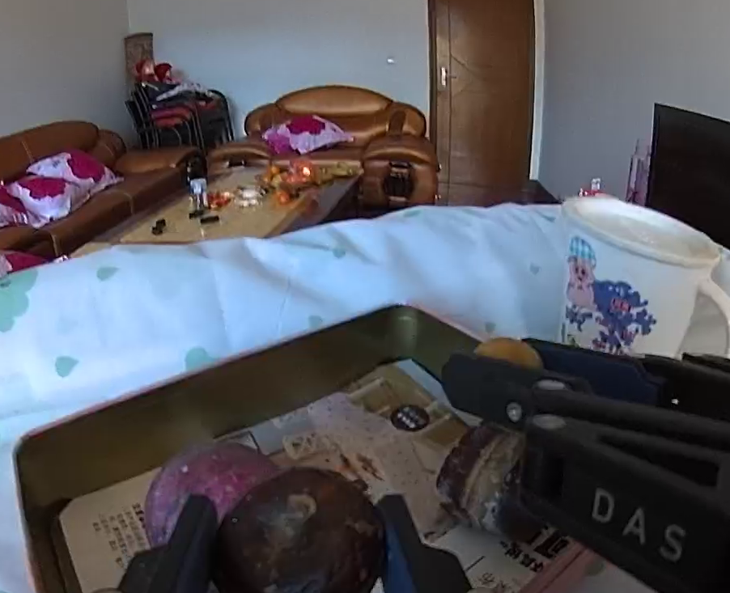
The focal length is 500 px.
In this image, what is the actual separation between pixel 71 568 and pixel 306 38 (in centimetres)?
432.9

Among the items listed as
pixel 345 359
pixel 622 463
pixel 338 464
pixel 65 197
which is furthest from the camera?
pixel 65 197

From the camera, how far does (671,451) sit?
0.234 ft

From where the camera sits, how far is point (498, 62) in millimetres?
3830

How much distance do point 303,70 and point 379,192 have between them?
156.6cm

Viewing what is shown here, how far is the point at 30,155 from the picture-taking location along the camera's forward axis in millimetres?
2413

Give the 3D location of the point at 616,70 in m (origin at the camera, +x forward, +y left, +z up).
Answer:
(2.558, -1.572, 1.444)

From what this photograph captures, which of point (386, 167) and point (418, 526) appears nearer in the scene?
point (418, 526)

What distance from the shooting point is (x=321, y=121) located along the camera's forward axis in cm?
340.9

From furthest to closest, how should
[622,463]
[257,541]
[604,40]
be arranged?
1. [604,40]
2. [257,541]
3. [622,463]

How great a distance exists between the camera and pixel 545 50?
12.210ft

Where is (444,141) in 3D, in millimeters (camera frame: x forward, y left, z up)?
(4146, -712, 1354)

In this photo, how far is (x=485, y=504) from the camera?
6.37 inches

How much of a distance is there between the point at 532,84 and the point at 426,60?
3.070ft

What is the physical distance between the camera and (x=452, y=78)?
3.925 metres

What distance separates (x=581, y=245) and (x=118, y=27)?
4635mm

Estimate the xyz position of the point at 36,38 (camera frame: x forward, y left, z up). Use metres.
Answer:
(2.613, 2.188, 1.988)

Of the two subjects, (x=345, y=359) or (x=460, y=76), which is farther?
(x=460, y=76)

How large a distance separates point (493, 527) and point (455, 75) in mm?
4309

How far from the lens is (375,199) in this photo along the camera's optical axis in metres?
3.193

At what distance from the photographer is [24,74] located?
100.88 inches

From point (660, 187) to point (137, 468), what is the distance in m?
2.053
